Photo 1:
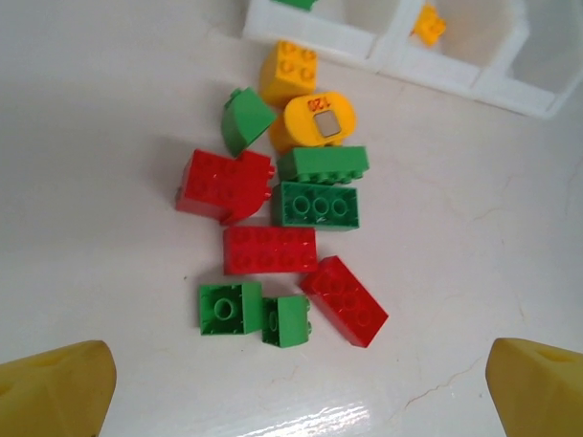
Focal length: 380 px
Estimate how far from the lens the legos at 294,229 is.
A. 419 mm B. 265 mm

B

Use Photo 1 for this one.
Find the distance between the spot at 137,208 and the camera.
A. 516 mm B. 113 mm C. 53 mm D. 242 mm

D

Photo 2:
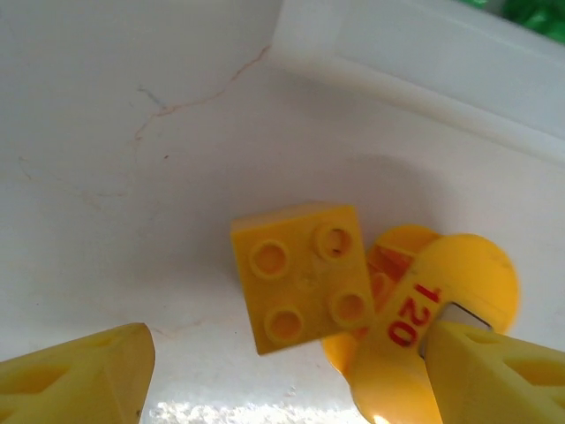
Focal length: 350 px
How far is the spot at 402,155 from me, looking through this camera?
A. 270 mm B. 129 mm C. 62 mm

B

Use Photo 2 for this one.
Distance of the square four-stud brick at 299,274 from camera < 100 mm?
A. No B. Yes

B

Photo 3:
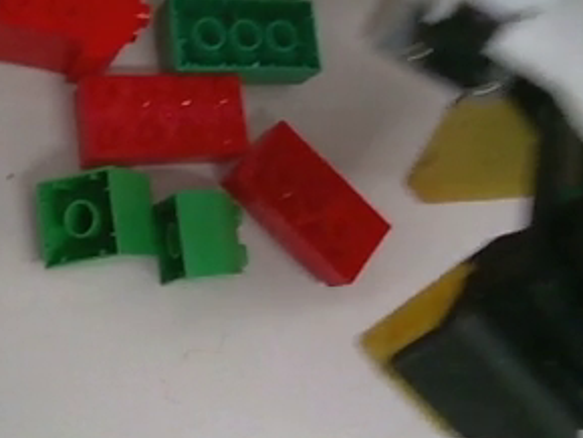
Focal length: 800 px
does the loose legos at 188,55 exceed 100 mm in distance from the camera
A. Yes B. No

A

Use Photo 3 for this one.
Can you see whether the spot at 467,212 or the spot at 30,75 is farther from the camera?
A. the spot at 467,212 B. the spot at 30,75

A

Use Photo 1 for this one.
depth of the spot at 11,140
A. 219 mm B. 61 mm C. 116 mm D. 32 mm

A

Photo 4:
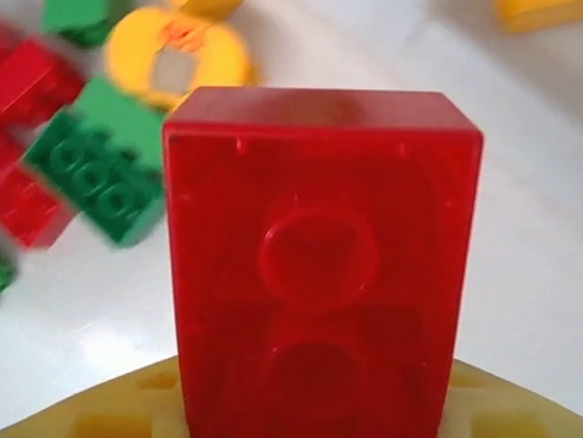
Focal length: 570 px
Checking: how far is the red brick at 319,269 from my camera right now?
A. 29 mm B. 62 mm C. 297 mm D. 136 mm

B

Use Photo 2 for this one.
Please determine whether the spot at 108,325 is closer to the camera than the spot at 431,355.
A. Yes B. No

B

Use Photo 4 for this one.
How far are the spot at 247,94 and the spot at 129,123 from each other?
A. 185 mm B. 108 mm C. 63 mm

A

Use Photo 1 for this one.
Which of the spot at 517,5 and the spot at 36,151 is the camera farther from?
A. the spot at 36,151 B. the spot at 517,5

B

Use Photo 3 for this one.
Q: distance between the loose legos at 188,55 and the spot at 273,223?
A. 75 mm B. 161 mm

A

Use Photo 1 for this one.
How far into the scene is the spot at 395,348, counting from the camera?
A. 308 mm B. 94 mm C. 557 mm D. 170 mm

A

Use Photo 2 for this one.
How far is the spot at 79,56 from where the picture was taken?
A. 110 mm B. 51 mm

A

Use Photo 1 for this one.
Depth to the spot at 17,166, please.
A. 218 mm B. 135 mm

A

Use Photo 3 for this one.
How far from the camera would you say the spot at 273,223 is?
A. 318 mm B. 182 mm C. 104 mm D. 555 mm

A

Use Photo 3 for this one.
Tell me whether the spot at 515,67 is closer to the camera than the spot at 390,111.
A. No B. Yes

B

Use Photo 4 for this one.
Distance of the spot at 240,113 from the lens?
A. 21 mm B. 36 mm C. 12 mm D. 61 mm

D

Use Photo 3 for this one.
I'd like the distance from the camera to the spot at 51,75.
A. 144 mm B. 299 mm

B

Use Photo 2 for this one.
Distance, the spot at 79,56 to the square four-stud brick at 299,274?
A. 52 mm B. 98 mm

B

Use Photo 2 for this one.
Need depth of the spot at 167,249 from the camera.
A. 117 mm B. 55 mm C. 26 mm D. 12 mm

A

